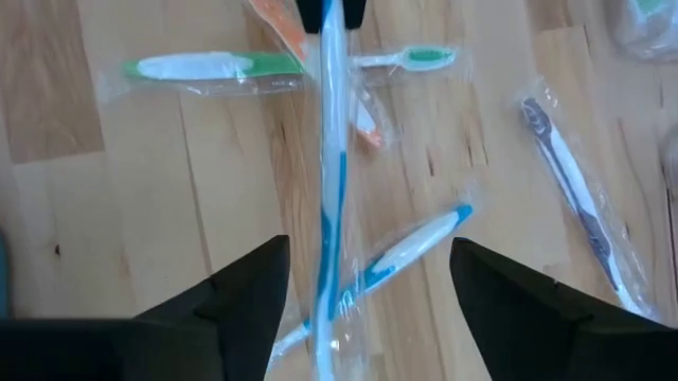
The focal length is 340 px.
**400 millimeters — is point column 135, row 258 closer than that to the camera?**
Yes.

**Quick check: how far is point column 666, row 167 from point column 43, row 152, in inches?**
15.0 inches.

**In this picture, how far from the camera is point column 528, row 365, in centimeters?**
6.9 centimeters.

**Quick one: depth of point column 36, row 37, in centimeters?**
18.2 centimeters.

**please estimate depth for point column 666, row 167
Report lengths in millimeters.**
228 millimeters.

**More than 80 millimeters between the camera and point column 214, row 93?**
Yes.

